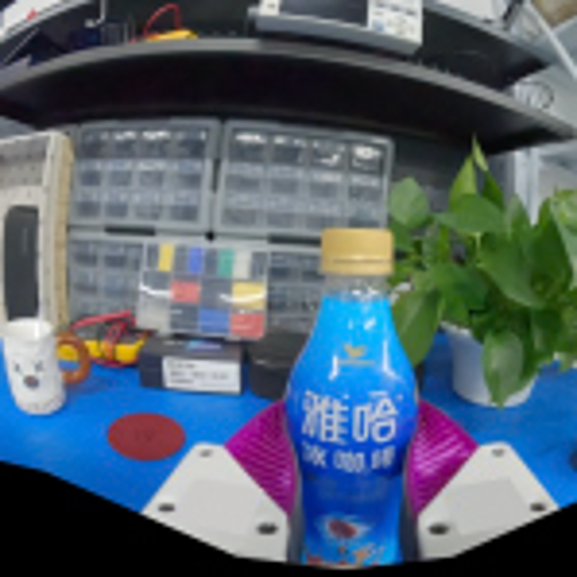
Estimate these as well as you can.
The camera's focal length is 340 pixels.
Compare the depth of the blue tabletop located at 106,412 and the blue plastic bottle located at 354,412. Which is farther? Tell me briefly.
Farther: the blue tabletop
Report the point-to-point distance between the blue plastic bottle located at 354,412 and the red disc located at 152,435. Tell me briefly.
Close to 0.297 m.
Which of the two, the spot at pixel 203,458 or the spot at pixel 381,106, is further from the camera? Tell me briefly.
It's the spot at pixel 381,106.
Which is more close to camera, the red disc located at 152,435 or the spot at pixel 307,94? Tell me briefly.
The red disc located at 152,435 sits closer.
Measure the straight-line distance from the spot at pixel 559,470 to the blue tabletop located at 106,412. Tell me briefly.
Best guess: 0.500 m.
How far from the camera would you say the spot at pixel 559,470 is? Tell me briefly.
I'd estimate 0.221 m.
